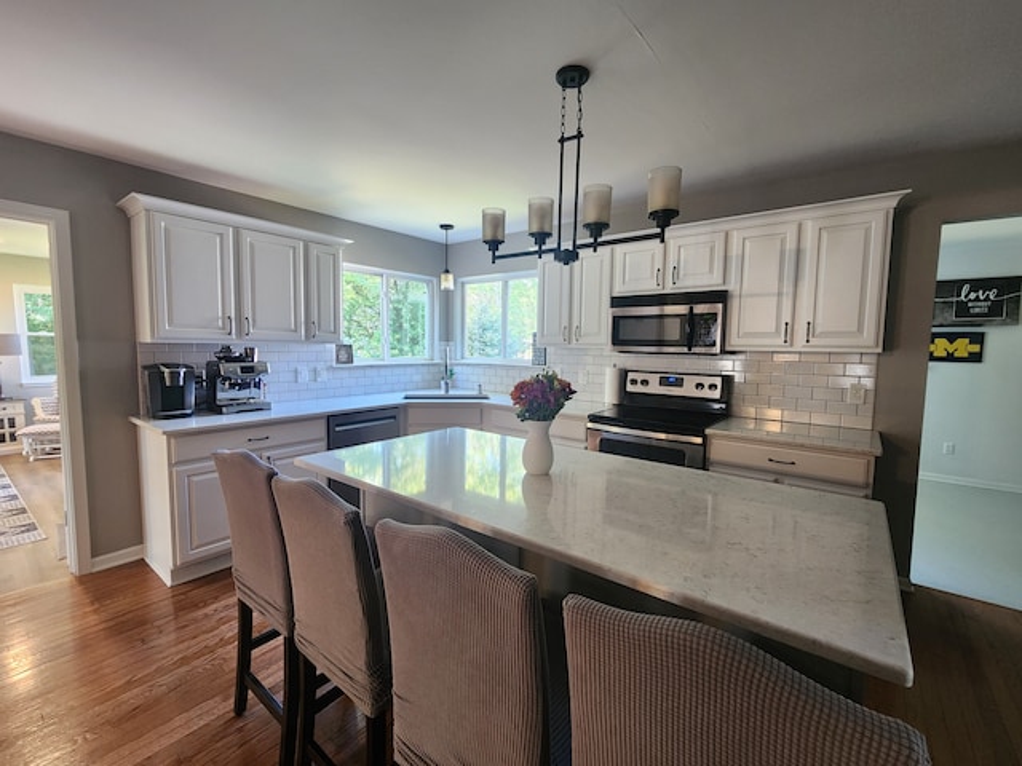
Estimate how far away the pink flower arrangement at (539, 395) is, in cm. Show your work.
Opposite edges: (510, 393), (576, 393)
Actual size ≈ 23.5 cm
Size in pixels = 576 − 510 = 66 px
Focal length ≈ 470 px
Depth = focal length × actual size ÷ size in pixels = 470 × 23.5 ÷ 66 = 167.3 cm
